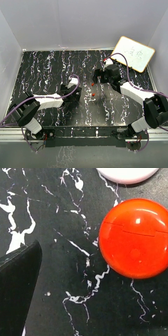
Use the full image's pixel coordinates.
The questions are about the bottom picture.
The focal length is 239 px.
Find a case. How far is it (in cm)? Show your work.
Position in the image: (139, 237)
Endpoints: (139, 198), (139, 278)
Size in the image = 278 - 198 = 80 px
Real size: about 4.8 cm
Distance = focal length * real size / size in the image = 239 * 4.8 / 80 = 14.3 cm
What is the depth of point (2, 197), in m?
0.176
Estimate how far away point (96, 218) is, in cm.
16.4
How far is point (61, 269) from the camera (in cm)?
17.0
